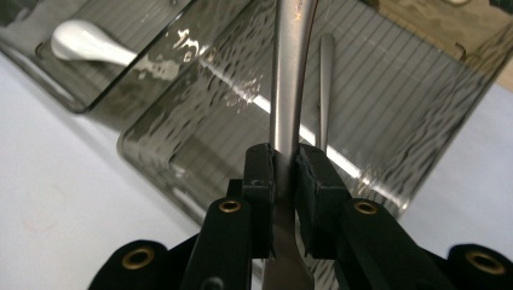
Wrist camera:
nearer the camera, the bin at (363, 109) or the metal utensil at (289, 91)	metal utensil
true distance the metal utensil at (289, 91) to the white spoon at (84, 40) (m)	0.24
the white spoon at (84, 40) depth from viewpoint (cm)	24
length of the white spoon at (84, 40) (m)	0.06
